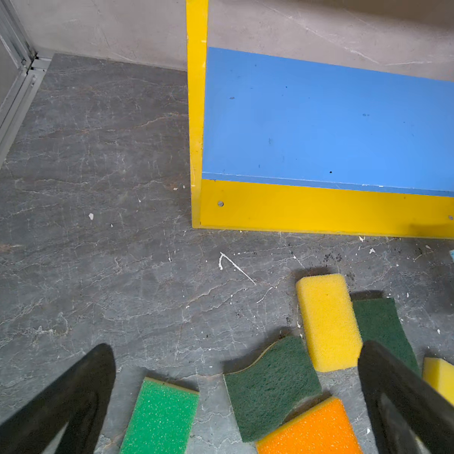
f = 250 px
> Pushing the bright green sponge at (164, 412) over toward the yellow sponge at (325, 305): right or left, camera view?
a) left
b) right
b) right
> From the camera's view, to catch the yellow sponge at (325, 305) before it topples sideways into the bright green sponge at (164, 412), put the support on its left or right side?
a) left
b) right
a) left
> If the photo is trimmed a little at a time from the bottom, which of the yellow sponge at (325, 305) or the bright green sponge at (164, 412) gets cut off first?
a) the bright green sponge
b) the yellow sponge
a) the bright green sponge
